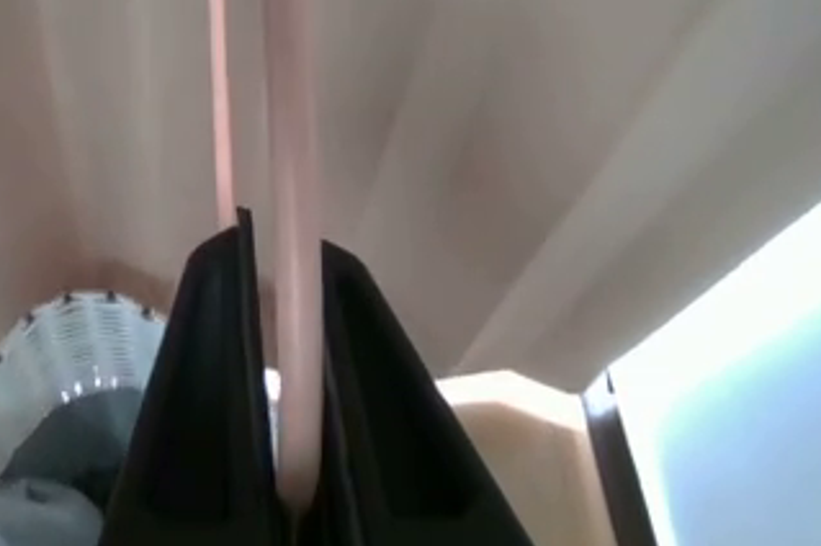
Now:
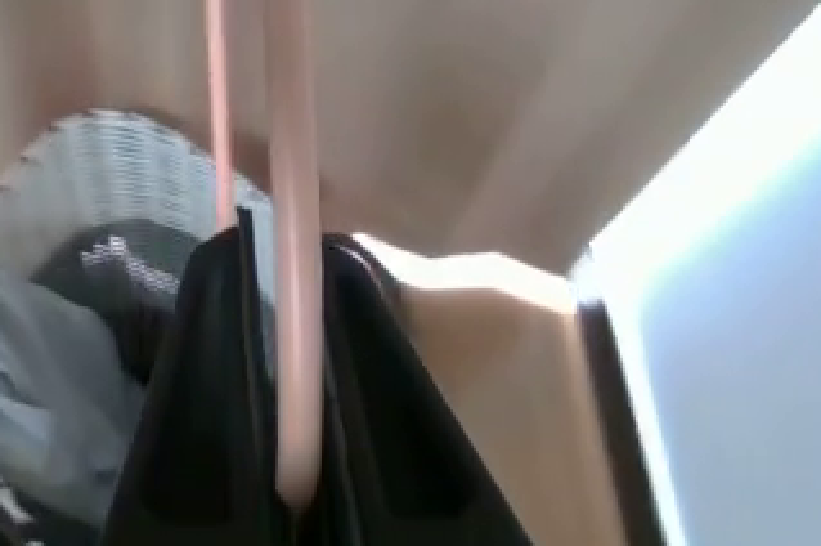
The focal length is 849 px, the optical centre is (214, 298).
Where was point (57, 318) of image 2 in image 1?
[40, 527]
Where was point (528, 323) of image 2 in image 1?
[538, 437]
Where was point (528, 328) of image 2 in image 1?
[538, 442]
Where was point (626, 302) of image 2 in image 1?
[646, 427]
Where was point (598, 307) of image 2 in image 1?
[613, 421]
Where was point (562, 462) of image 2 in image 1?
out of view
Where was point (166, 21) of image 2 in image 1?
[148, 195]
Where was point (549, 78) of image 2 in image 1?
[561, 225]
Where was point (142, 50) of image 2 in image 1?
[123, 218]
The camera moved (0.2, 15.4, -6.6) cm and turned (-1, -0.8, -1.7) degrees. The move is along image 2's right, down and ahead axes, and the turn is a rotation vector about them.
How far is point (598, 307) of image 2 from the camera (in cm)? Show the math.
Match in image 1: (613, 421)
Lens distortion: small
Corrected for the turn = (613, 421) rotated by (1, 0.8, 1.7) degrees = (623, 419)
Disparity in y = 419 - 307 = 112 px
Pixels from centre = 419 - 298 = 121 px
Depth = (focal length * move down - pixels from centre * move ahead) / disparity = (849 * 15.4 - 121 * (-6.6)) / 112 = (13074.6 - (-798.6)) / 112 = 13873.2 / 112 = 123.9 cm
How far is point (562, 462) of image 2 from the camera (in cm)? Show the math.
Match in image 1: out of view, so can't triangulate
Estimated depth ~ 116.5 cm
